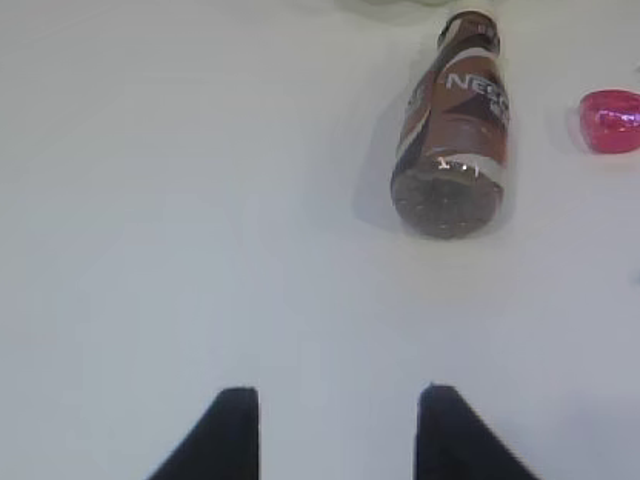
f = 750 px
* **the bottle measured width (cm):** 5.5
